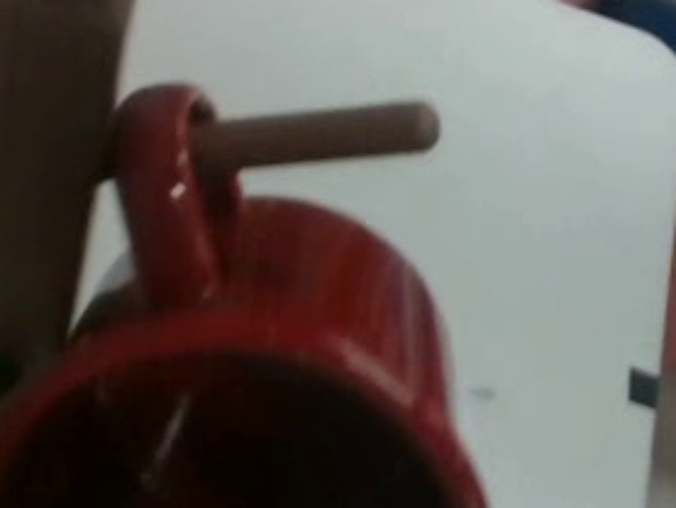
**Question:** Compare the depth of the red mug @ x=237, y=465 and the spot at pixel x=28, y=438. Which is farther? Answer in a sentence.
**Answer:** Of the red mug @ x=237, y=465 and the spot at pixel x=28, y=438, the one farther from the camera is the red mug @ x=237, y=465.

**Question:** how far away is the red mug @ x=237, y=465 from the spot at pixel x=611, y=91
Answer in a sentence.
**Answer:** The distance of the spot at pixel x=611, y=91 from the red mug @ x=237, y=465 is about 42.3 centimetres.

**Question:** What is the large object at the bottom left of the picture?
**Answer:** The object is a red mug.

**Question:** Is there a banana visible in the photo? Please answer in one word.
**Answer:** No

**Question:** farther from camera: the spot at pixel x=142, y=321 or the spot at pixel x=608, y=174? Answer in a sentence.
**Answer:** Comparing how far the spot at pixel x=142, y=321 and the spot at pixel x=608, y=174 are from the camera, the farther is the spot at pixel x=608, y=174.

**Question:** How far back from the lens is the spot at pixel x=250, y=264? Answer in a sentence.
**Answer:** The spot at pixel x=250, y=264 lies at roughly 28.6 centimetres from the camera.

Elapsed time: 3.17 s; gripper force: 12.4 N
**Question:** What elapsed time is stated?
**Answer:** The stated elapsed time is 3.17 s.

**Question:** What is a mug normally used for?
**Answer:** A mug is normally used for holding and drinking beverages.

